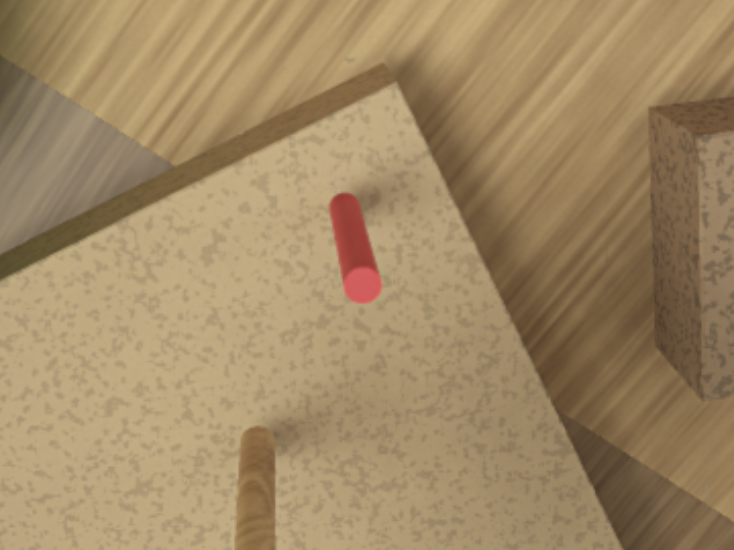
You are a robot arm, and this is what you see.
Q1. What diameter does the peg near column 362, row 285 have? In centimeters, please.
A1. about 0.6 centimetres

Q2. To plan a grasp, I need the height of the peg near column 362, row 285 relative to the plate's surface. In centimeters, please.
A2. about 4.8 centimetres

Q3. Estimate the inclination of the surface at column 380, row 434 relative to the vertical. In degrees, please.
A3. about 90°

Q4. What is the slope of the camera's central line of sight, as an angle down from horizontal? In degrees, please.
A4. about 70°

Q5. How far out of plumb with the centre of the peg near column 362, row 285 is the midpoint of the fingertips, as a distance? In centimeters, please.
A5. about 2.9 centimetres

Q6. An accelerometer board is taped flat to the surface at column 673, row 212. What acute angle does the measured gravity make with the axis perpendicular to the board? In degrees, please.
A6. about 90°

